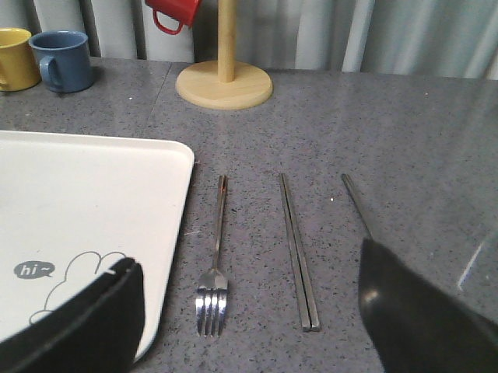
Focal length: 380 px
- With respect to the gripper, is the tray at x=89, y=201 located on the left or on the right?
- Left.
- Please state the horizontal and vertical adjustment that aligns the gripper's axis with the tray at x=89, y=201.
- Left 16.1 centimeters, then down 8.5 centimeters.
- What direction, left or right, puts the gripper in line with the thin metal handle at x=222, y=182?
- Left.
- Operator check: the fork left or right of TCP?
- Left.
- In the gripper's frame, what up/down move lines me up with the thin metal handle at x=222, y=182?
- Down 7.9 centimeters.
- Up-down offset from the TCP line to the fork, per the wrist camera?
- Down 11.9 centimeters.
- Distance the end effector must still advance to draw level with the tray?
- Approximately 25.0 centimeters.
